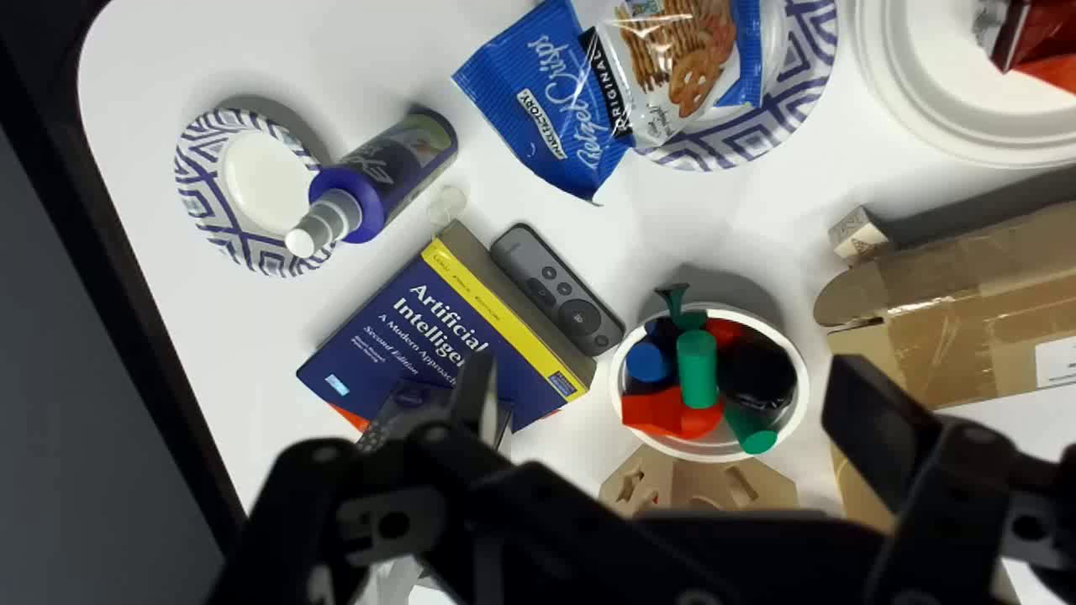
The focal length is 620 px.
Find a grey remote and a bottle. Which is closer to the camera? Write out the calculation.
Grey remote: at (524, 257), depth ≈ 52.3 cm
Bottle: at (364, 187), depth ≈ 36.9 cm
Compare the depths: 36.9 < 52.3
Closer: bottle
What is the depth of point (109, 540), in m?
1.797
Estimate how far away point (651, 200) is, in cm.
47.7
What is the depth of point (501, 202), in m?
0.508
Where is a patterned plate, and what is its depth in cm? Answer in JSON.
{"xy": [719, 144], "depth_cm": 41.4}
